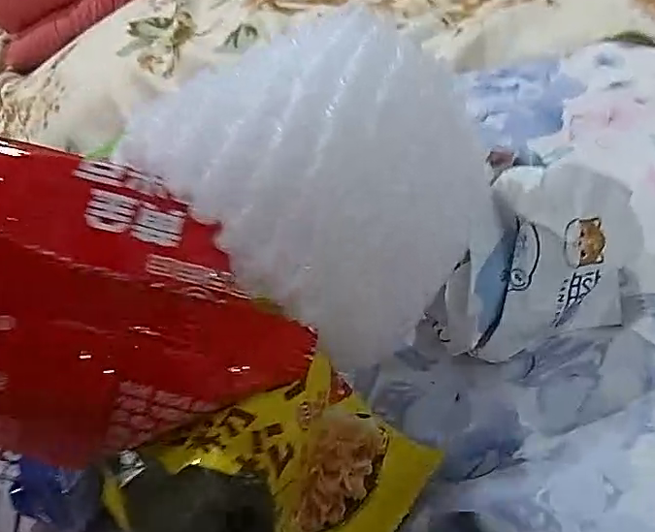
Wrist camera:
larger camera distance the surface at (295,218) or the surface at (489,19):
the surface at (489,19)
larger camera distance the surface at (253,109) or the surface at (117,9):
the surface at (117,9)
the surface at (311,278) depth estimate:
11 cm
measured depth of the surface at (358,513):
13 cm
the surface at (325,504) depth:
12 cm
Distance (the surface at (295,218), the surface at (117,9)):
82 cm
